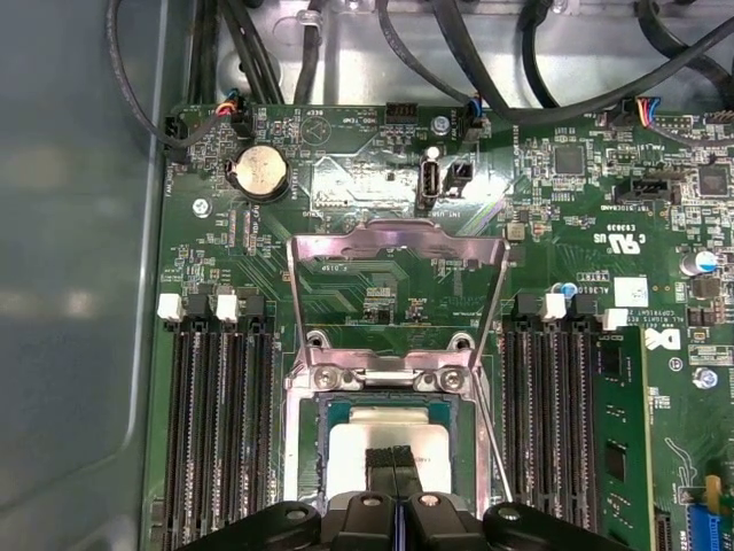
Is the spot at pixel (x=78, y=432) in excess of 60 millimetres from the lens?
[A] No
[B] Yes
[B] Yes
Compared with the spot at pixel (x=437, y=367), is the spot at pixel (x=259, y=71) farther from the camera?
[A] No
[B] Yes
[B] Yes
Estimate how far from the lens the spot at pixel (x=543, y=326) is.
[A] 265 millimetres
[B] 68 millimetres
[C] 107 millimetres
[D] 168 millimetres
[D] 168 millimetres
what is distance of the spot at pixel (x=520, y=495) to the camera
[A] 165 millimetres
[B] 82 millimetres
[A] 165 millimetres
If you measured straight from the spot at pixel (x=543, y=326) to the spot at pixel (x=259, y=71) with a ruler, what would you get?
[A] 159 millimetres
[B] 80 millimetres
[A] 159 millimetres
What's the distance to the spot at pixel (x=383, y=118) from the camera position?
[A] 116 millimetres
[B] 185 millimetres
[B] 185 millimetres
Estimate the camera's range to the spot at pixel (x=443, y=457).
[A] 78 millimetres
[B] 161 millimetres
[B] 161 millimetres
